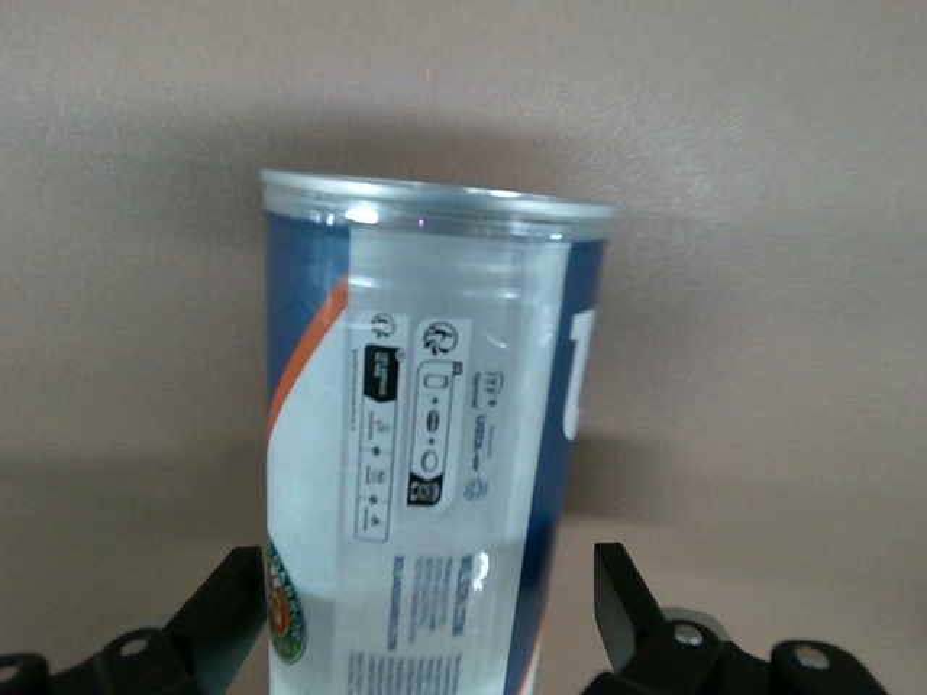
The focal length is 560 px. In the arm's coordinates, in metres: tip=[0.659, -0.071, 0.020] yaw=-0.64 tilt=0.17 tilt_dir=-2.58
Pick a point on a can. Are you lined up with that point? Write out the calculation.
Can: at (432, 307)
Spot straight below the gripper: (430, 553)
Error right in the picture ≈ 0.007 m
Error up in the picture ≈ 0.083 m
Picture right, in the arm's axes = (cos(yaw), sin(yaw)) = (cos(-0.64), sin(-0.64)) = (0.802, -0.597)
Picture up, in the arm's axes = (-sin(yaw), cos(yaw)) = (0.597, 0.802)
Move = error right × picture right + error up × picture up = 0.007 × (0.802, -0.597) + 0.083 × (0.597, 0.802) = (0.055, 0.062) m
New position = tip + move = (0.659, -0.071) + (0.055, 0.062) = (0.714, -0.009) m
Length of the move = √(0.055² + 0.062²) = 0.083 m
Lined up (within 0.02 m)? 0.083 ≥ 0.02, so no
